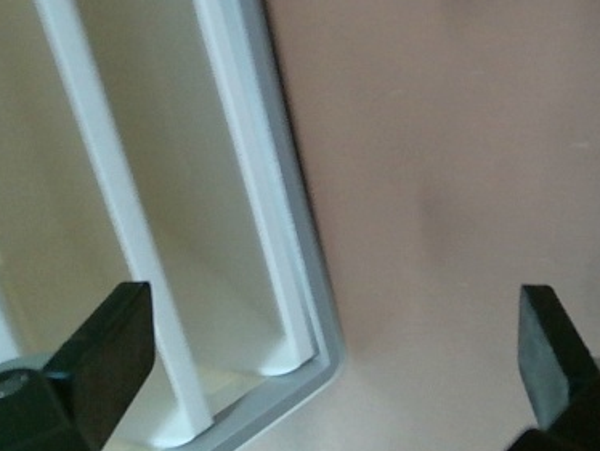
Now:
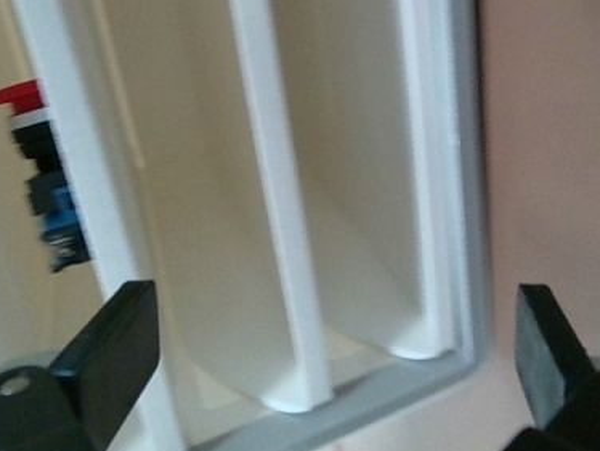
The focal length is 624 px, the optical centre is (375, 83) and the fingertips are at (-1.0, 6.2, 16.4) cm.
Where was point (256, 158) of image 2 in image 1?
[113, 227]
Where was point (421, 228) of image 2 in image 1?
[267, 261]
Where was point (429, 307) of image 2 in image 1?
[287, 327]
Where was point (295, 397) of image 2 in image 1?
[180, 431]
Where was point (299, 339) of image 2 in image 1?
[174, 377]
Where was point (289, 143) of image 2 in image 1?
[139, 209]
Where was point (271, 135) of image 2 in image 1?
[123, 205]
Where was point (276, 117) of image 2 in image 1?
[125, 189]
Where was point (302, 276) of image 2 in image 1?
[171, 327]
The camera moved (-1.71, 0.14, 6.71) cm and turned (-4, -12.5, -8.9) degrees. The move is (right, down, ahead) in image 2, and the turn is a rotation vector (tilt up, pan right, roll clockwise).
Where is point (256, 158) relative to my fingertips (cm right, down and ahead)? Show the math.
Same point in image 1: (113, 227)
Lens distortion: small
Without the rotation = (113, 227) rotated by (4, 12.5, 8.9) degrees = (249, 145)
Shift in y = 145 - 158 = -13 px
Pixels from centre = 145 - 83 = 62 px
Depth = (focal length * move down - pixels from centre * move ahead) / shift = (624 * 0.14 - 62 * 6.71) / (-13) = (87.36 - 416.02) / (-13) = -328.66 / (-13) = 25.3 cm
Right of the camera = (x - centre x) * depth / focal length = (256 - 375) * 25.3 / 624 = -4.8 cm
Down from the camera = (y - centre y) * depth / focal length = (158 - 83) * 25.3 / 624 = 3.0 cm
From the fingertips = (right, down, depth) - fingertips = (-4.8, 3.0, 25.3) - (-1.0, 6.2, 16.4) = (-3.8, -3.2, 8.9) cm
Between the fingers? no
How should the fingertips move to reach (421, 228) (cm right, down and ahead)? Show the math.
Same point in image 1: (267, 261)
Lens distortion: small
Without the rotation = (267, 261) rotated by (4, 12.5, 8.9) degrees = (382, 204)
Shift in x = 382 - 421 = -39 px
Pixels from centre = 382 - 375 = 7 px
Depth = (focal length * move right - pixels from centre * move ahead) / shift = (624 * (-1.71) - 7 * 6.71) / (-39) = (-1067.04 - 46.97) / (-39) = -1114.01 / (-39) = 28.6 cm
Right of the camera = (x - centre x) * depth / focal length = (421 - 375) * 28.6 / 624 = 2.1 cm
Down from the camera = (y - centre y) * depth / focal length = (228 - 83) * 28.6 / 624 = 6.6 cm
From the fingertips = (right, down, depth) - fingertips = (2.1, 6.6, 28.6) - (-1.0, 6.2, 16.4) = (3.1, 0.4, 12.2) cm
Between the fingers? no
